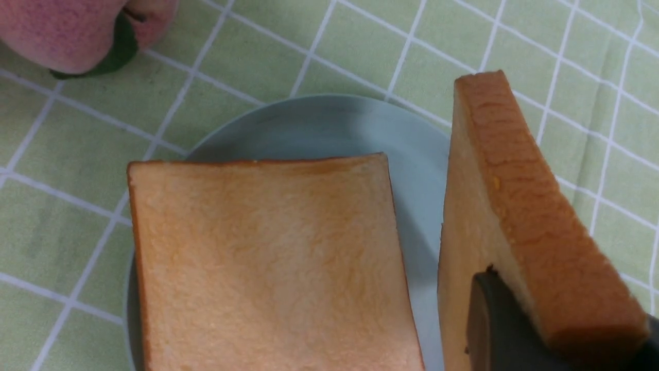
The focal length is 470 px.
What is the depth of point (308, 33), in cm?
26.2
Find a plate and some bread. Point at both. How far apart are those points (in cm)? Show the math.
Plate: pixel (319, 127), depth ≈ 24.0 cm
Bread: pixel (273, 284), depth ≈ 18.0 cm
Offset across the image ≈ 7.1 cm
Depth offset = 24.0 - 18.0 = 6.0 cm
Total distance = √(offset across the image² + depth offset²) = √(7.1² + 6.0²) = 9.3 cm
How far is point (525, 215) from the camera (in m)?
0.089
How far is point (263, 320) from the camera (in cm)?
17.4
